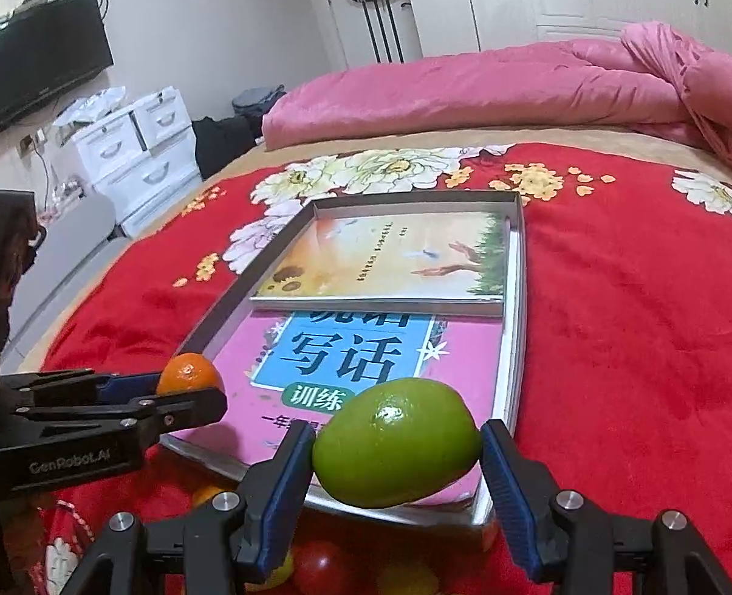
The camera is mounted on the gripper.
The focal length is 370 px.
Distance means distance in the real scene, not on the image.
Q1. how far is it pixel <378, 25> to pixel <716, 326>
Tell me briefly.
A1. The distance is about 345.2 cm.

Q2. Please report the distance between the lens and pixel <694, 178>. Tell me briefly.
A2. About 30.2 cm.

Q3. Are the camera and pixel <716, 326> less than 8 cm apart? (yes/no)
A3. No.

Q4. Need to know the nearer one: pixel <364, 137> or pixel <632, 419>. Tell me briefly.
A4. Pretty sure it's pixel <632, 419>.

Q5. Which is more close to camera, pixel <460, 379> or pixel <155, 438>? Tell me briefly.
A5. The closer one is pixel <155, 438>.

Q6. how far away is pixel <378, 25> from the camera in this shot
Tell me briefly.
A6. Somewhere near 263.5 cm.

